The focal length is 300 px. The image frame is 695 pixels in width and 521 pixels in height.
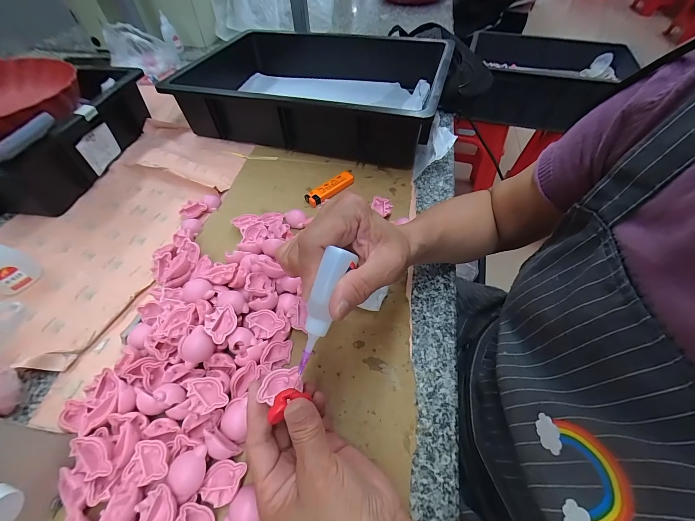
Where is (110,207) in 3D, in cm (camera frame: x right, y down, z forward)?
(-35.1, -7.8, 44.3)

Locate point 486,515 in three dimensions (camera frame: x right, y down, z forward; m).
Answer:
(0.138, 0.253, 0.297)

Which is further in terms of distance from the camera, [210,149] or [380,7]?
[380,7]

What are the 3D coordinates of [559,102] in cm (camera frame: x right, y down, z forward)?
(75.7, -56.1, 107.0)

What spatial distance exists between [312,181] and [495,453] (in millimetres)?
413

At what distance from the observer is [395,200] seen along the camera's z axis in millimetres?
451

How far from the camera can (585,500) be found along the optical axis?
0.564 ft

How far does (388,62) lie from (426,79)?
9.1cm

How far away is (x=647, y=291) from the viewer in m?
0.17

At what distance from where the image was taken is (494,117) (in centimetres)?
108.3

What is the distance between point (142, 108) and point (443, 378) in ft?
2.20

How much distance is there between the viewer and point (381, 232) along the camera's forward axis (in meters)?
0.22

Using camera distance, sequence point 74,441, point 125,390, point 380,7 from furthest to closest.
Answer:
1. point 380,7
2. point 125,390
3. point 74,441

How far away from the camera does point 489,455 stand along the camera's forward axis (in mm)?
292

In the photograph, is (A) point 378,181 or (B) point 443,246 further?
(A) point 378,181

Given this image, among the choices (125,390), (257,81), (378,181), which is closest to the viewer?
(125,390)

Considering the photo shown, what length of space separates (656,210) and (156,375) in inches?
15.72

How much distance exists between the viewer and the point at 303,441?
0.20m

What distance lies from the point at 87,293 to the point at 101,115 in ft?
0.94

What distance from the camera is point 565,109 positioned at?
3.548ft

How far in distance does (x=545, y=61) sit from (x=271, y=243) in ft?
4.75

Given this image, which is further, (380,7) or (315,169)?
(380,7)

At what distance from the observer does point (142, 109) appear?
55.2 centimetres
